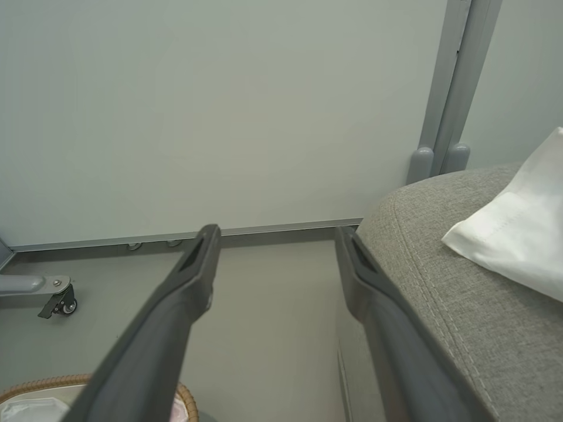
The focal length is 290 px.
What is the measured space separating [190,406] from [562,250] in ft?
1.14

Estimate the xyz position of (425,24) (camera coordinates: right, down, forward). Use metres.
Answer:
(0.207, -0.268, 0.412)

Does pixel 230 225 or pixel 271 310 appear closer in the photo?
pixel 271 310

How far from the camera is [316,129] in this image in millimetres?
502

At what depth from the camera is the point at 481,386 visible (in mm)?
150

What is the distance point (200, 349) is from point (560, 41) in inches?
29.96

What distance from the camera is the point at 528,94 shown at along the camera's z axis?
1.561 ft

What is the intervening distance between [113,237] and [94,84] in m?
0.34

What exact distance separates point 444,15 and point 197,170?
1.513 ft

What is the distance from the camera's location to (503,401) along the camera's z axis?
0.460 ft

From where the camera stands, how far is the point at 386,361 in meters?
0.07

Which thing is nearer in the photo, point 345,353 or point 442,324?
point 442,324

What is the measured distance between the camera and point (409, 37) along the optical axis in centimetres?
42.2

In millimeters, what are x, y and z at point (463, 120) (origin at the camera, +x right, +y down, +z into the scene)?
(312, -156, 501)

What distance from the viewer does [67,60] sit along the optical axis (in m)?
0.41

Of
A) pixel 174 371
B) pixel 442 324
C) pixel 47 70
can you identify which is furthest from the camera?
pixel 47 70

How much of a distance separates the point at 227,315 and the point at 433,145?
500 millimetres

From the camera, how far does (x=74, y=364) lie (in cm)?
49.8

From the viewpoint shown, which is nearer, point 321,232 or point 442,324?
point 442,324

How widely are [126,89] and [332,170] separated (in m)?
0.38

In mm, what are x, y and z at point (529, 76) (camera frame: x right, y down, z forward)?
(397, -215, 459)

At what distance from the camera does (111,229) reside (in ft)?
2.06

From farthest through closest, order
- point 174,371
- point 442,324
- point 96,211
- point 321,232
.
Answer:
point 321,232 → point 96,211 → point 442,324 → point 174,371
